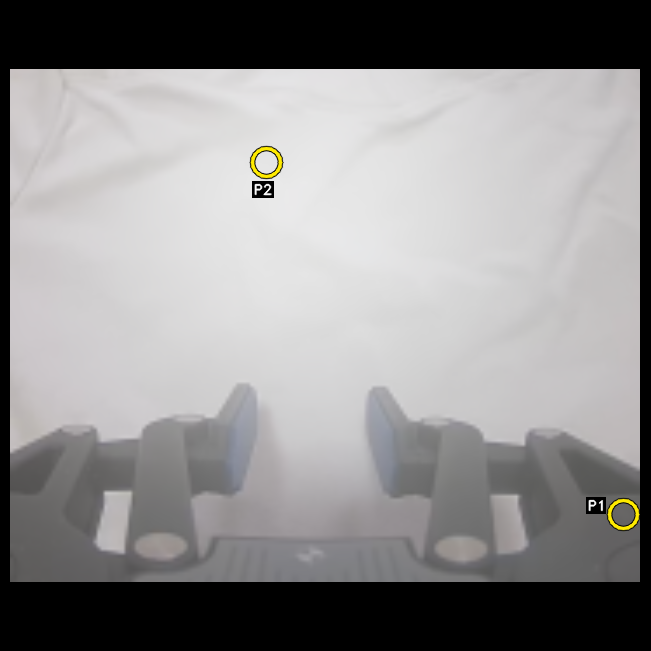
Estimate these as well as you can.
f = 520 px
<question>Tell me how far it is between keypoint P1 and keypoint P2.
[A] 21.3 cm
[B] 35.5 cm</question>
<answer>A</answer>
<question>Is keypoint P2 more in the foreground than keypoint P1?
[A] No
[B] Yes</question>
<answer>A</answer>
